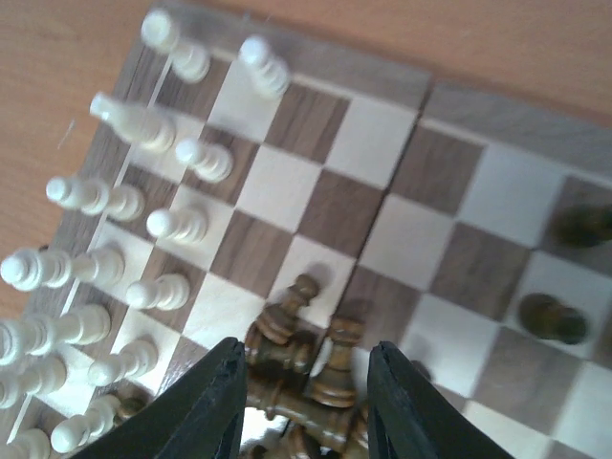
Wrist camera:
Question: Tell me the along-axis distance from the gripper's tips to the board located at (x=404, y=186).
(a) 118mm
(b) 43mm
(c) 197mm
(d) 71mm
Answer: d

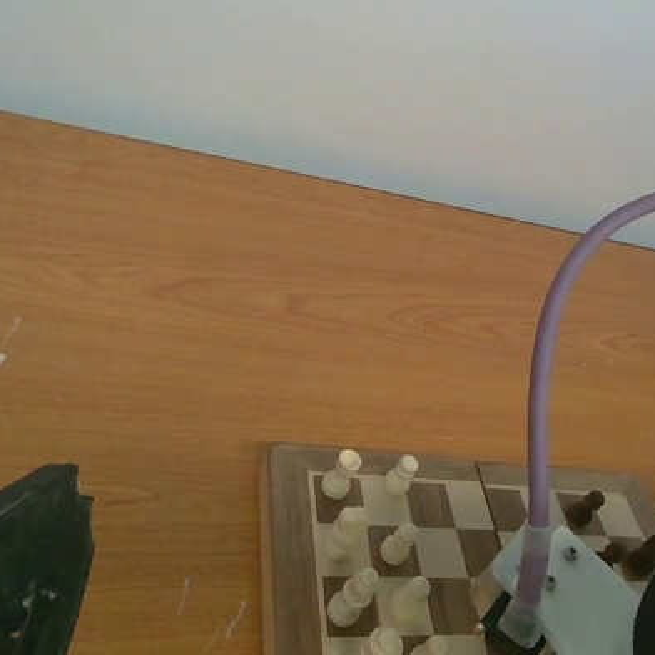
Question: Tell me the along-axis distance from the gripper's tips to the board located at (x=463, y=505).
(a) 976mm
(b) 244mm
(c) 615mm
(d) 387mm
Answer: b

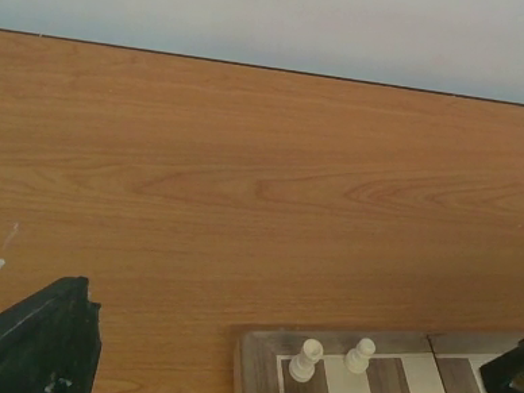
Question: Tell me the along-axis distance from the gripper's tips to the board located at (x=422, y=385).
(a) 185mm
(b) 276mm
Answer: a

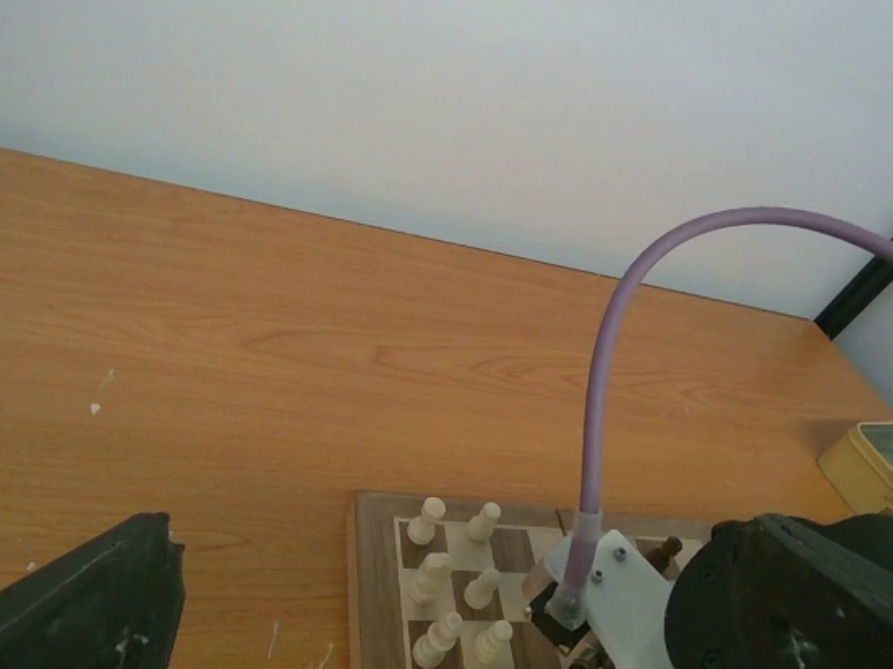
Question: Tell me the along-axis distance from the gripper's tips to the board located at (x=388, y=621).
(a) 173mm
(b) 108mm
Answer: a

